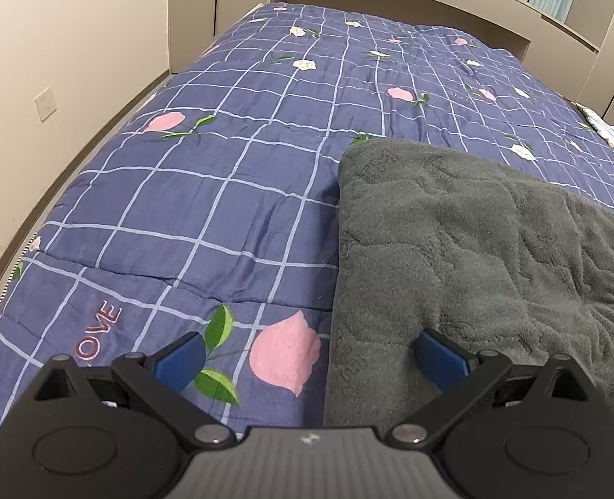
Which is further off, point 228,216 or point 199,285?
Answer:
Point 228,216
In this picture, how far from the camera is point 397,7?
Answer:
Approx. 1.356 m
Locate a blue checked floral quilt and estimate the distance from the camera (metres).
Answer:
218,194, 0.263 m
